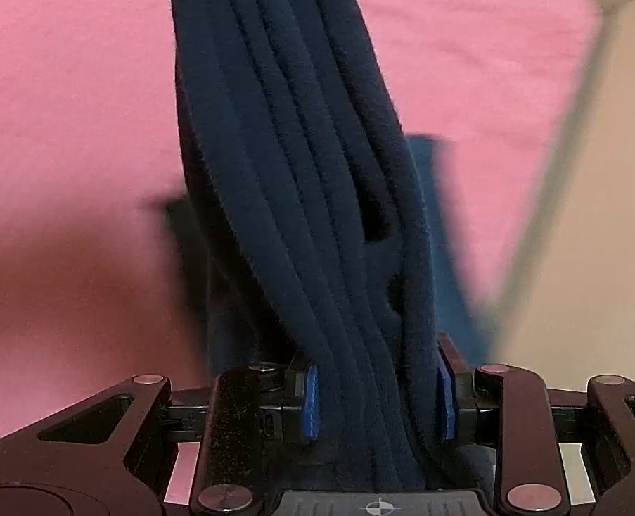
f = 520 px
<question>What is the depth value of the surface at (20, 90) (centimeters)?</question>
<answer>Approximately 45.2 centimeters</answer>
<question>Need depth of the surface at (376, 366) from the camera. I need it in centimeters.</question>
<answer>Approximately 11.5 centimeters</answer>
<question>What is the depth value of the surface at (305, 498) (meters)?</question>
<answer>Approximately 0.064 meters</answer>
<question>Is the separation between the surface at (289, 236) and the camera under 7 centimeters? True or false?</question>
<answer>False</answer>
